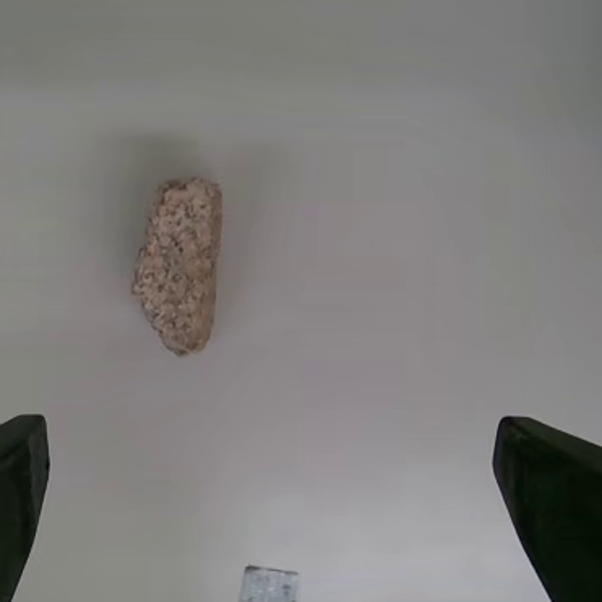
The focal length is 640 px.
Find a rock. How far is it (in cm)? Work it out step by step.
Position in the image: (174, 279)
Opposite edges: (169, 347), (184, 180)
Size in the image = sqrt((184 - 169)^2 + (347 - 180)^2) = 168 px
True size ≈ 6.2 cm
Distance from the camera = focal length * true size / size in the image = 640 * 6.2 / 168 = 23.6 cm
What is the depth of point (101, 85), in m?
0.253
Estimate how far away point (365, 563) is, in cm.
28.2
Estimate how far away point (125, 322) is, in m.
0.266
